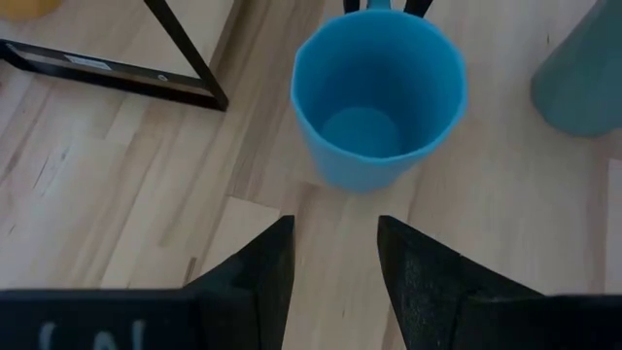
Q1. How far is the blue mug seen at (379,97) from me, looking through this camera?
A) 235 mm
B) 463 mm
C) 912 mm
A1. A

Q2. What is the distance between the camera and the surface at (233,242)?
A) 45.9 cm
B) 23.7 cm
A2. B

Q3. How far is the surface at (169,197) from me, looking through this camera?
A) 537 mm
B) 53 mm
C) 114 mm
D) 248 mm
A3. D

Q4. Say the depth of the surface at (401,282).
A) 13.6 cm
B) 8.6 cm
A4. B

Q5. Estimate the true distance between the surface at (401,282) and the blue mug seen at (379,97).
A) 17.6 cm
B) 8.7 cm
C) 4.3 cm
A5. A

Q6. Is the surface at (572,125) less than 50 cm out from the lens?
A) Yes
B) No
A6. A

